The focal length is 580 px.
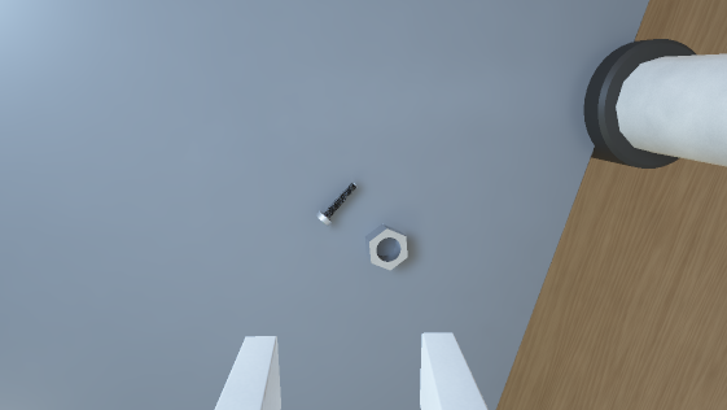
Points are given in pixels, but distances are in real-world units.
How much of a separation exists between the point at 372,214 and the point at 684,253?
1.08 metres

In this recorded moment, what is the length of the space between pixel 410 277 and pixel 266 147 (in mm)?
136

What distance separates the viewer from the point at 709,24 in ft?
3.73

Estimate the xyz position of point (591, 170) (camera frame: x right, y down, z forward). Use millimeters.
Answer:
(451, -68, 1149)

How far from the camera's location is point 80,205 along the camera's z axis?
358 millimetres

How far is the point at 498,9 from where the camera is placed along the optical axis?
15.19 inches

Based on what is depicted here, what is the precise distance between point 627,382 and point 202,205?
1193 mm

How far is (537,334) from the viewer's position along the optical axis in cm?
120.2

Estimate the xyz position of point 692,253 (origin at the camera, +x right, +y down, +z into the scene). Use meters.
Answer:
(0.700, 0.103, 1.239)

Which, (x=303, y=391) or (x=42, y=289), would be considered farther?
(x=303, y=391)

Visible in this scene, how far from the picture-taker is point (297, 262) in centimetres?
39.4

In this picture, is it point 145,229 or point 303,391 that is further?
point 303,391

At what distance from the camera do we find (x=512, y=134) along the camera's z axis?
40.6 centimetres

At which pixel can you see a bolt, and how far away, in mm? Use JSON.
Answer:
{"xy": [336, 205], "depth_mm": 383}

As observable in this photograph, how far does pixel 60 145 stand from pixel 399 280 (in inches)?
9.28

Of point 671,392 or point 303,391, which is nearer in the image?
point 303,391

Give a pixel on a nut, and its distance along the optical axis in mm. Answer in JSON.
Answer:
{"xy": [394, 254], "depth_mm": 400}

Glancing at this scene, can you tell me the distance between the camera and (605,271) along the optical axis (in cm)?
120.5

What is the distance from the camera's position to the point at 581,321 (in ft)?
3.99
